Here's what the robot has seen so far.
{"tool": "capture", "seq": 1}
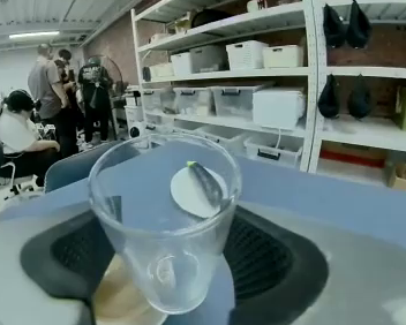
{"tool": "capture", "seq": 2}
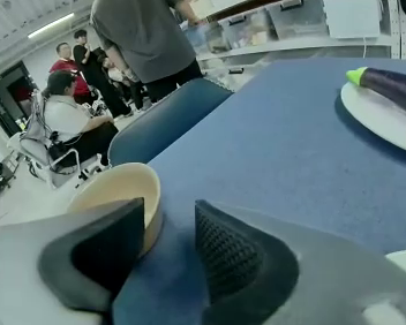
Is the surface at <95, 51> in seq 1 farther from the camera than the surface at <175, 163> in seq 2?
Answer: Yes
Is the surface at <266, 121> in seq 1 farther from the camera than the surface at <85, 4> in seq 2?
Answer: No
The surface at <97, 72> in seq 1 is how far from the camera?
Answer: 2.0 m
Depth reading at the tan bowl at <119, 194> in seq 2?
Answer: 0.2 m
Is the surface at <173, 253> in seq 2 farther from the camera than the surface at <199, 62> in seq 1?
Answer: No
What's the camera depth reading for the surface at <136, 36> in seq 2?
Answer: 0.8 m
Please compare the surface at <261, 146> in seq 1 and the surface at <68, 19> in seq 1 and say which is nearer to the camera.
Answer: The surface at <261, 146> in seq 1
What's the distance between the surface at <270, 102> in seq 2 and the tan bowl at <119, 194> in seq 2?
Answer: 0.3 m
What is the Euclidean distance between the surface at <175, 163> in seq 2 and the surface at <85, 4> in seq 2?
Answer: 5.0 m
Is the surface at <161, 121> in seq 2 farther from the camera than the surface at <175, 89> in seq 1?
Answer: No
